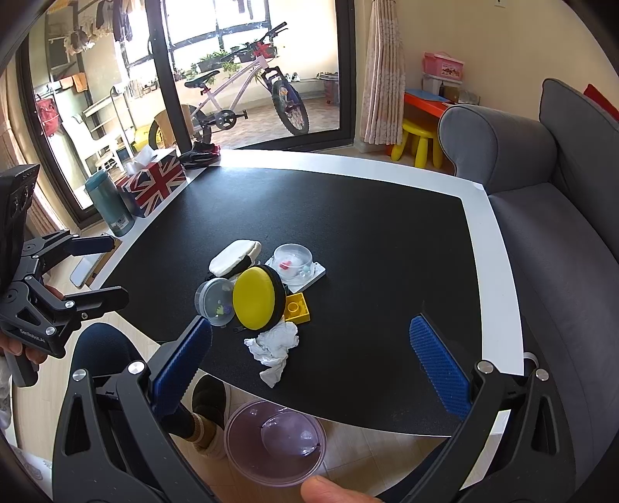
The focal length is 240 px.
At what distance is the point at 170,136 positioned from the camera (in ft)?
4.275

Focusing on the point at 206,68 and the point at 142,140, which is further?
the point at 142,140

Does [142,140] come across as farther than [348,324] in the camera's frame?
Yes

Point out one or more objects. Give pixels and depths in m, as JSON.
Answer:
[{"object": "black table", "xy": [368, 232], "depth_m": 0.378}, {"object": "yellow brick", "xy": [297, 308], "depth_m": 0.274}, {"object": "round yellow case", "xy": [254, 298], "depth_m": 0.259}, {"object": "purple lined trash bin", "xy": [276, 441], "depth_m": 0.481}, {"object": "crumpled white tissue", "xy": [276, 344], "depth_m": 0.239}]

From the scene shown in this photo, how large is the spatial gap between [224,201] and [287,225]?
167 mm

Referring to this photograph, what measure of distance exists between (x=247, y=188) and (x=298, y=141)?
1.167m

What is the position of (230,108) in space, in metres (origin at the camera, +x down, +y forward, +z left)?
(-1.018, 1.416, 0.561)

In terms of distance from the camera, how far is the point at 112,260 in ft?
1.252

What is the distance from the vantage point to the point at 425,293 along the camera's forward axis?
29.5 cm

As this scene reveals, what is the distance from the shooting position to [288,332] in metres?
0.243

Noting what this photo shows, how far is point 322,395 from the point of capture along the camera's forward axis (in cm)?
22.2

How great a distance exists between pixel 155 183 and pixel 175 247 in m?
0.210

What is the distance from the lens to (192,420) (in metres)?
0.408

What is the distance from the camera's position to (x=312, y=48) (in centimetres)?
119.3

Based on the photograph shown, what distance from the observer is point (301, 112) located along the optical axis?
5.500ft

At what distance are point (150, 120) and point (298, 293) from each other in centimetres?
316.2

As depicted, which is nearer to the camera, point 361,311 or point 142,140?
point 361,311

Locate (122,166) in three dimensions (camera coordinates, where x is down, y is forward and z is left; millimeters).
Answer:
(-920, 1876, 2034)
